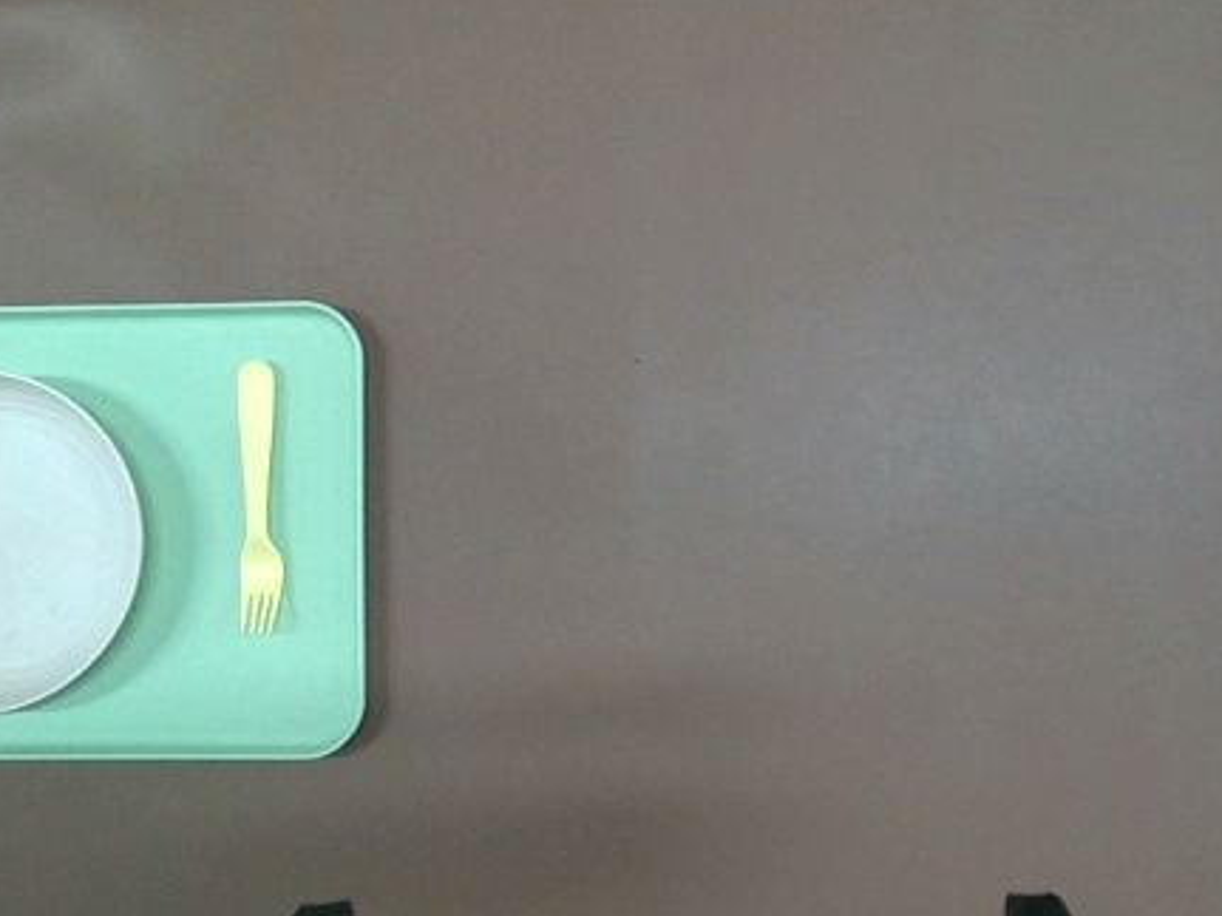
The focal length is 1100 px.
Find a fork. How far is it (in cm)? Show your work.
Position in the image: (259, 494)
Edge pixels: (258, 358), (262, 633)
Apparent size = √((262 − 258)² + (633 − 358)²) = 275 px
Actual size ≈ 16.1 cm
Depth = focal length × actual size ÷ apparent size = 1100 × 16.1 ÷ 275 = 64.4 cm
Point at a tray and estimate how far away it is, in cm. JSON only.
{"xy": [182, 727], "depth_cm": 64.0}
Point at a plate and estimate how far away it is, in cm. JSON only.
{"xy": [38, 543], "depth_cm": 64.3}
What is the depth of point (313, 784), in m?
0.64
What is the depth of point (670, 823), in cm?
63.1
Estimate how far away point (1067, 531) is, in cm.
62.6
